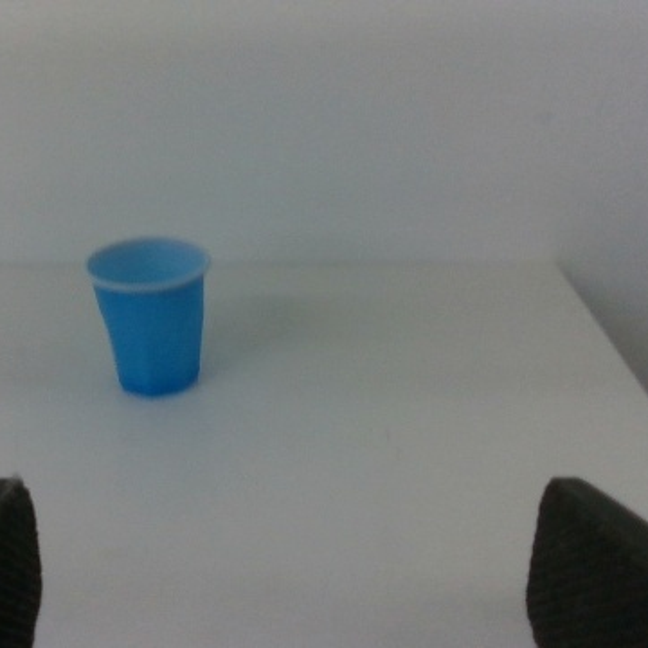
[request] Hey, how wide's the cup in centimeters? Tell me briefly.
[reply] 5.6 centimetres or so.
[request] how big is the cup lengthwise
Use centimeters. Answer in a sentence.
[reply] My estimate is 9.4 centimetres.
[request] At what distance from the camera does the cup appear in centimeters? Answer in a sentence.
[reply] It's about 48.9 centimetres away.
